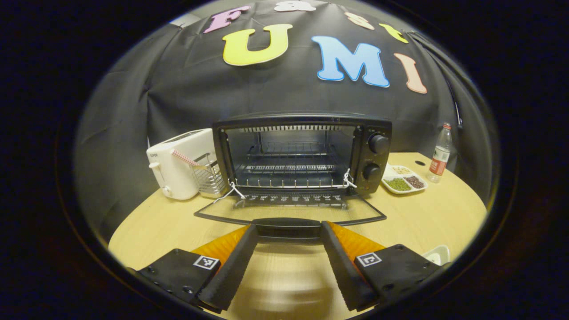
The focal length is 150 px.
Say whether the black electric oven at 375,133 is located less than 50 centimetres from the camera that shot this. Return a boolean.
true
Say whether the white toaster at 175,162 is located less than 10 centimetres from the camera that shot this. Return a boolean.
false
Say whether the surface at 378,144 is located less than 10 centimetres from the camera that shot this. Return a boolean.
false
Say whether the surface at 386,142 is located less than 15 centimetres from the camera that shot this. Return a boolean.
false
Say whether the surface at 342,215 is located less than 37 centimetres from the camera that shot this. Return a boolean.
true
